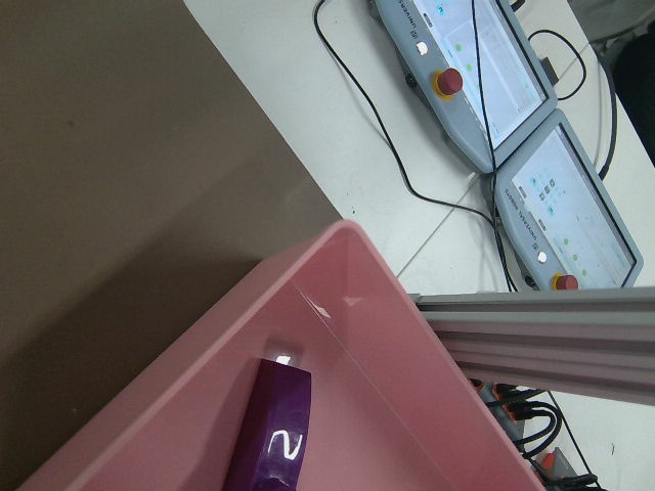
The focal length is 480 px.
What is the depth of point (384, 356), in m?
0.340
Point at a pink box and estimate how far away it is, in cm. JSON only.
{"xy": [399, 421], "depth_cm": 38.9}
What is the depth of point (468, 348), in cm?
33.7
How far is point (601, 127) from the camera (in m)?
0.819
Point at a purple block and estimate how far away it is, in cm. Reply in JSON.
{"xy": [269, 450], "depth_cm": 29.0}
